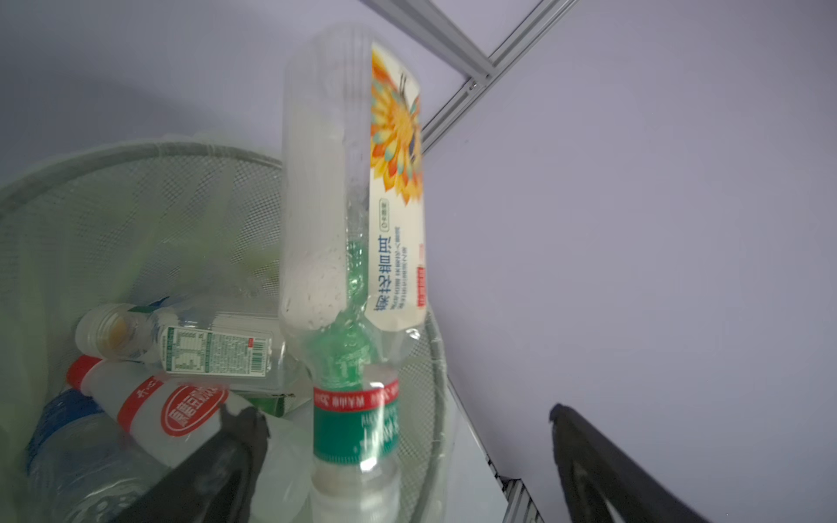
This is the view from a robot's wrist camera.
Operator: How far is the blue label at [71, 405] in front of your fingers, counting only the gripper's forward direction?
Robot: About 3.7 in.
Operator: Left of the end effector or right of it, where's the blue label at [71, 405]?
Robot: Left.
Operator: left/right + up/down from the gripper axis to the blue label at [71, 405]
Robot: 10.5 in left, then 4.4 in down.
